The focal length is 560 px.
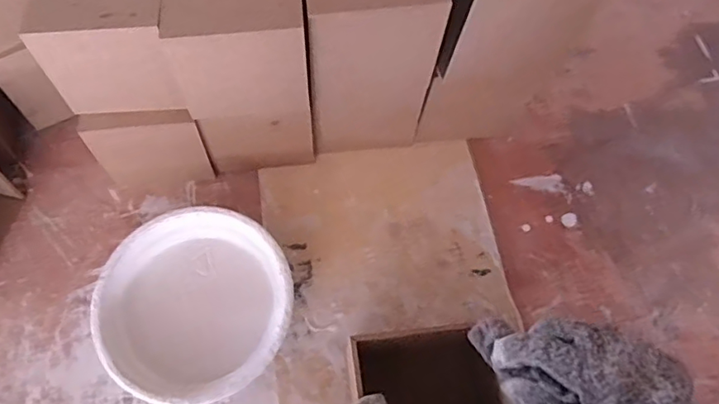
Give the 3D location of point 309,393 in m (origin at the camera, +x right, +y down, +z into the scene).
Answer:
(-0.047, 0.169, 0.501)

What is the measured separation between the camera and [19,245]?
547 mm

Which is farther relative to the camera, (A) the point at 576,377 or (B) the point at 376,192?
(B) the point at 376,192

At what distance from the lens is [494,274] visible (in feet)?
1.845

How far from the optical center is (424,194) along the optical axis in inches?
23.43

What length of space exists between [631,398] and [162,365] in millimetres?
357

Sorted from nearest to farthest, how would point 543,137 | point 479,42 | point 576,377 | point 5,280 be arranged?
point 576,377 → point 479,42 → point 5,280 → point 543,137

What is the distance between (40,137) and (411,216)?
16.96 inches

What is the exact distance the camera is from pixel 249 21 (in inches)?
15.84

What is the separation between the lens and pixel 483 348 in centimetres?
41.5

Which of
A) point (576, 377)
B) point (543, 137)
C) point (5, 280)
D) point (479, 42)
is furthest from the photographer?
point (543, 137)

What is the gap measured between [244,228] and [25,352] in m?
0.238

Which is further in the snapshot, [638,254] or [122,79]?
[638,254]

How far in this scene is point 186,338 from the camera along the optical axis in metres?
0.500

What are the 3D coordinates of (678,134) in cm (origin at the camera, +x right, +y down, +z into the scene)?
(34.5, -7.6, 64.3)

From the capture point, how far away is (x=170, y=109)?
0.474 meters

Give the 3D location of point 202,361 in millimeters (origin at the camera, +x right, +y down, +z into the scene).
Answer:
(-142, 142, 492)

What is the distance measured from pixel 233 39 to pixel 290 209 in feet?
0.720

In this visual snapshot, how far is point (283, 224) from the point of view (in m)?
0.571

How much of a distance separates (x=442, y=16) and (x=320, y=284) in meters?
0.273

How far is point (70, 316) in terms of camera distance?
0.521m

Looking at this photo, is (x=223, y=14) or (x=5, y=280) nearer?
(x=223, y=14)

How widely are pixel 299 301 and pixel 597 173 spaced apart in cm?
34.6
